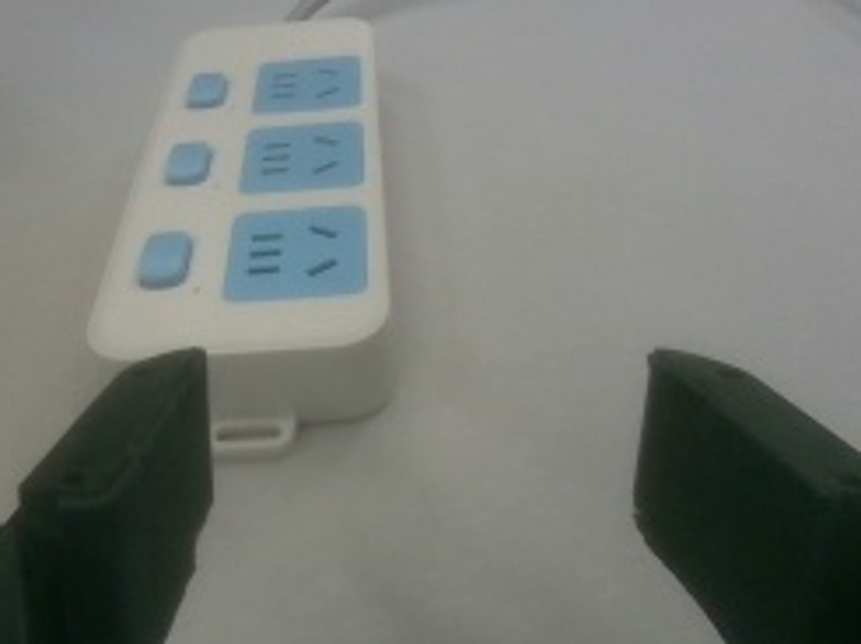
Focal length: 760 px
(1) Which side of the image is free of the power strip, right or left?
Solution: right
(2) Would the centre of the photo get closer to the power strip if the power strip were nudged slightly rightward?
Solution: yes
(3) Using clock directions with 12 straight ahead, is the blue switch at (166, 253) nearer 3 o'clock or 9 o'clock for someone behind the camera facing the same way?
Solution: 9 o'clock
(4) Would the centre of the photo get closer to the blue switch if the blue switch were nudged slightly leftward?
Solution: no
